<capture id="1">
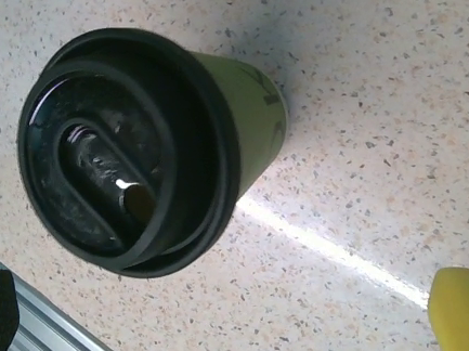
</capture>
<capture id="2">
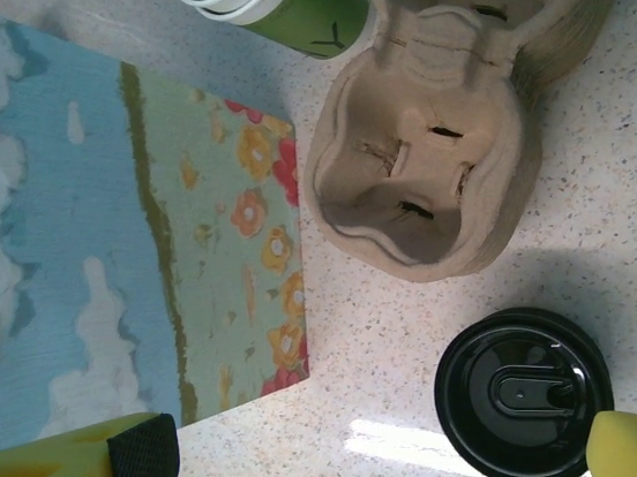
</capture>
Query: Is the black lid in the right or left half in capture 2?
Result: right
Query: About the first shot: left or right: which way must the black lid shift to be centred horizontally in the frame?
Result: right
